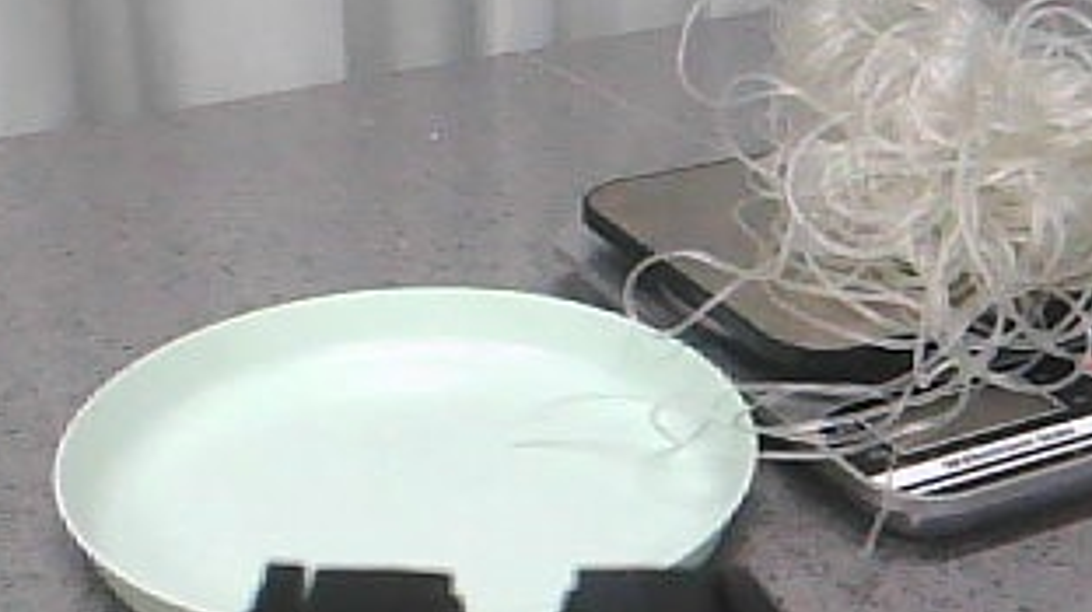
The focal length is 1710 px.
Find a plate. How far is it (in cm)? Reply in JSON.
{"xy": [502, 442], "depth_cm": 48.5}
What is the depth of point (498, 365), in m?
0.523
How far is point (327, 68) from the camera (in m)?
0.827
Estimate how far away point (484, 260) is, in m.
0.624
